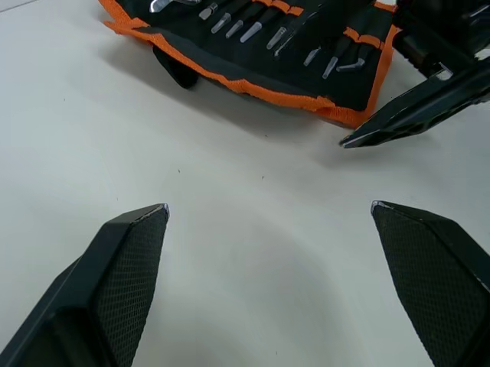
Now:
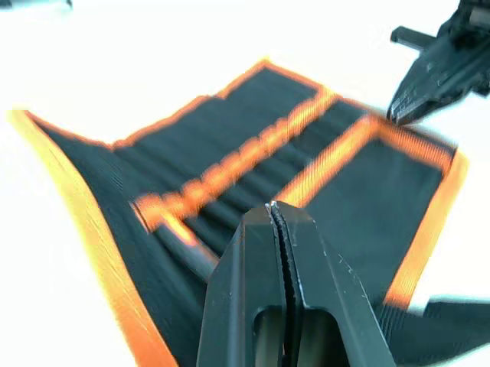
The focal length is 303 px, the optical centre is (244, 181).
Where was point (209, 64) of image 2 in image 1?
out of view
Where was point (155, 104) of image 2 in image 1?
out of view
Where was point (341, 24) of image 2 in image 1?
out of view
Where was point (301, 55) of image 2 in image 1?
out of view
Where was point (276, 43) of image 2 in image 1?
out of view
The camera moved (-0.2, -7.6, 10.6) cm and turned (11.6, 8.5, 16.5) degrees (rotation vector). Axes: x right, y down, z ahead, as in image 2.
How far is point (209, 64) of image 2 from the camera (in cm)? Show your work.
In image 1: out of view, so can't triangulate
Estimated depth ≈ 26.6 cm
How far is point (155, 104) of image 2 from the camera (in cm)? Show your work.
In image 1: out of view, so can't triangulate
Estimated depth ≈ 21.5 cm
